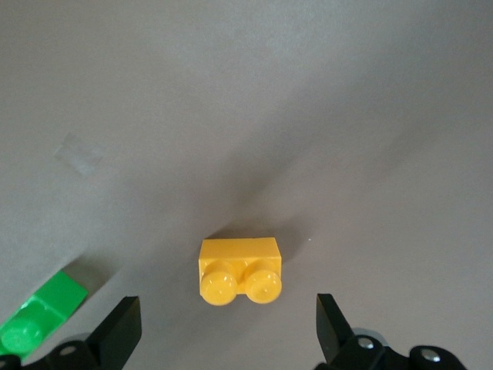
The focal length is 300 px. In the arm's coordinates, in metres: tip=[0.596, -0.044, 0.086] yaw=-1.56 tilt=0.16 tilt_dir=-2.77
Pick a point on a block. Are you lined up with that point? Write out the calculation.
Block: at (235, 266)
Going straight down, the gripper lands at: (230, 239)
Offset right in the image ≈ 0.003 m
Offset up in the image ≈ -0.012 m
Image right, in the arm's axes = (cos(yaw), sin(yaw)) = (cos(-1.56), sin(-1.56)) = (0.011, -1.000)
Image up, in the arm's axes = (-sin(yaw), cos(yaw)) = (1.000, 0.011)
Move = offset right × image right + offset up × image up = 0.003 × (0.011, -1.000) + (-0.012) × (1.000, 0.011) = (-0.012, -0.003) m
Goal = tip + move = (0.596, -0.044) + (-0.012, -0.003) = (0.584, -0.047) m
Distance to move = √((-0.012)² + (-0.003)²) = 0.012 m
Lined up (within 0.02 m)? 0.012 < 0.02, so yes
